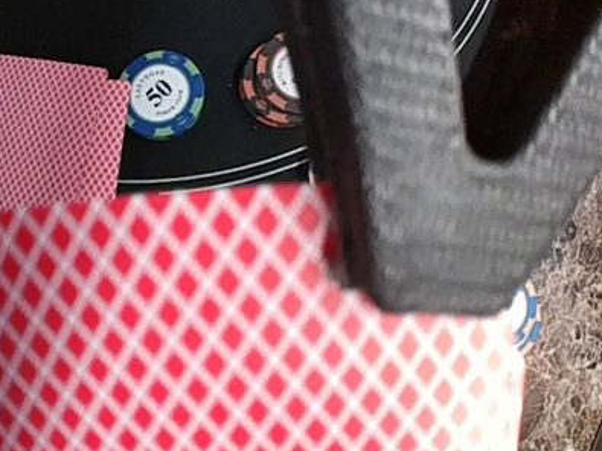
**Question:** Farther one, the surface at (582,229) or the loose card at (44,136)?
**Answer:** The surface at (582,229)

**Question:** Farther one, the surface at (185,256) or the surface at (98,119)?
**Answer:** The surface at (98,119)

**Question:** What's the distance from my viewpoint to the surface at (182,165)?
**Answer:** 23 cm

